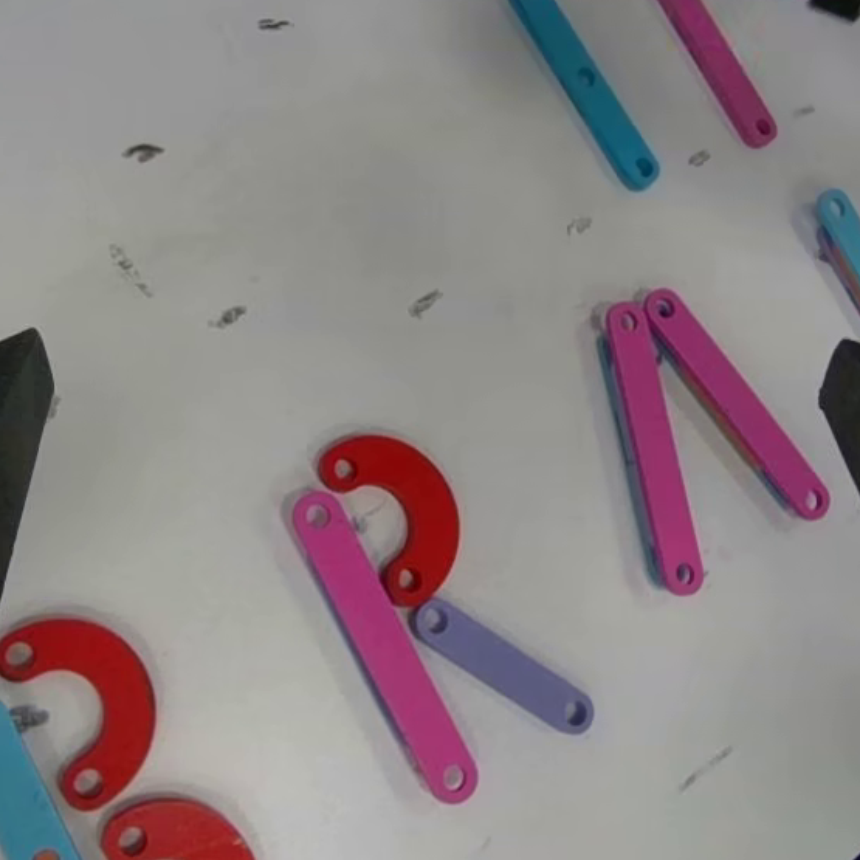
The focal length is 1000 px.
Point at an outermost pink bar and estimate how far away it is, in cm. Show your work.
Position in the image: (626, 330)
Edges: (621, 305), (684, 594)
Size in the image = sqrt((684 - 621)^2 + (594 - 305)^2) = 296 px
True size: about 13.1 cm
Distance from the camera = focal length * true size / size in the image = 1000 * 13.1 / 296 = 44.3 cm
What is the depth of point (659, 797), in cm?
41.8
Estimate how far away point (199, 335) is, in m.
0.398
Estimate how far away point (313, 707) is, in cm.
38.1
